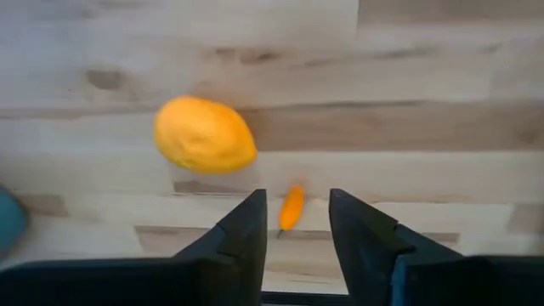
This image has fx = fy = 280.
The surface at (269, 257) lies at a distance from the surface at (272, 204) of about 7.3 cm.
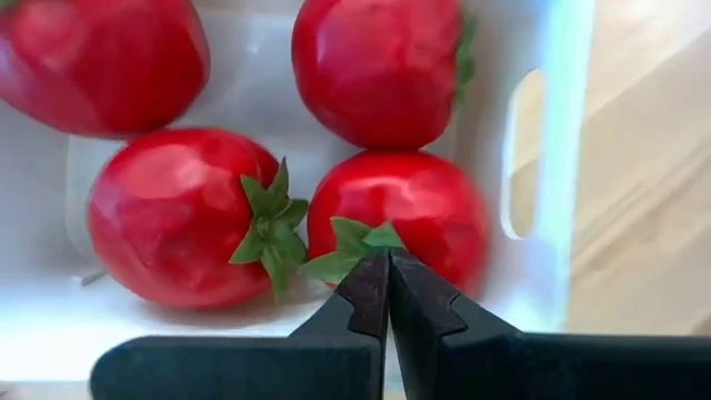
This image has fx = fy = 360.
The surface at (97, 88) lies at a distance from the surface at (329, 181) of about 8.2 cm.
